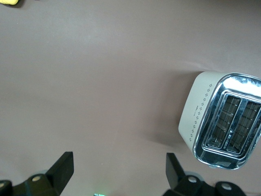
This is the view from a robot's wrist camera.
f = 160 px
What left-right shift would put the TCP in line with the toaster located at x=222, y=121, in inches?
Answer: 10.1 right
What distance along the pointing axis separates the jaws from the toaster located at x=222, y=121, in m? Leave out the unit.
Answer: 0.253
